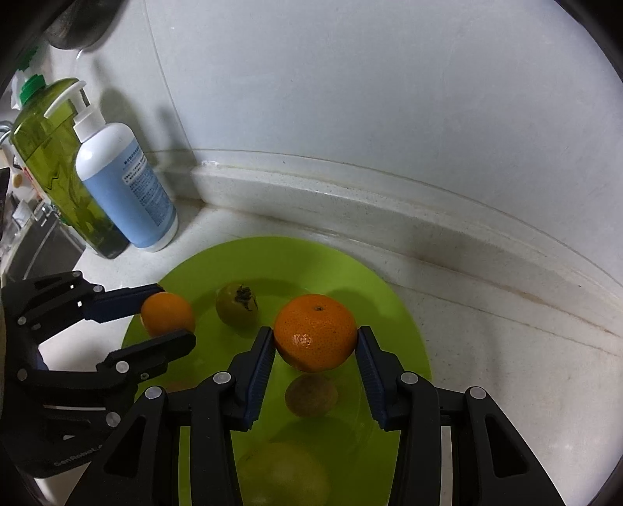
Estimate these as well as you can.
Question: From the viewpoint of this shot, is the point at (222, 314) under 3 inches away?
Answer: no

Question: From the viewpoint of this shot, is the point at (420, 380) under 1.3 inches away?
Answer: no

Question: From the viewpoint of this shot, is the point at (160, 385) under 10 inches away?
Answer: yes

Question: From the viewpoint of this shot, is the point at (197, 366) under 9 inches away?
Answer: yes

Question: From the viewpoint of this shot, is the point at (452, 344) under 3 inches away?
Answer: no

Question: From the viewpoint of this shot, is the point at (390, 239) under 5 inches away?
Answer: no

